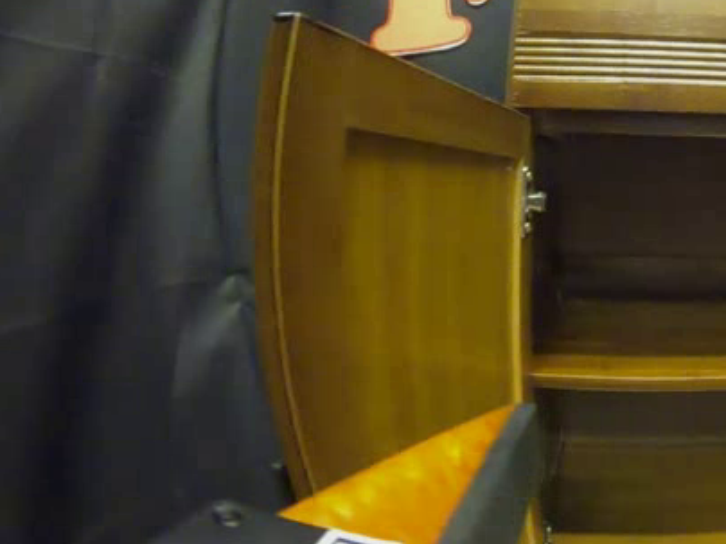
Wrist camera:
Input: Work out how far the spot at pixel x=203, y=394 is from the camera's viewpoint. Report lengths in cm. No need to be exact.
Output: 87 centimetres.
Input: i need the depth for the spot at pixel x=236, y=38
Report lengths in cm. No need to be exact.
Output: 92 centimetres.
Input: depth of the spot at pixel x=171, y=97
Report lengths in cm. No need to be exact.
Output: 83 centimetres.
Input: need distance the spot at pixel x=229, y=87 to the spot at pixel x=171, y=97
Report lengths in cm. No need to be exact.
Output: 14 centimetres.
Input: Quick check: how far is the spot at pixel x=236, y=38 from the spot at pixel x=203, y=394, in cm? No need to be exact.
Output: 64 centimetres.
Input: Kindly provide the distance between the spot at pixel x=236, y=193 and the spot at pixel x=236, y=26. Report lengths in cm. No need to be exact.
Output: 32 centimetres.
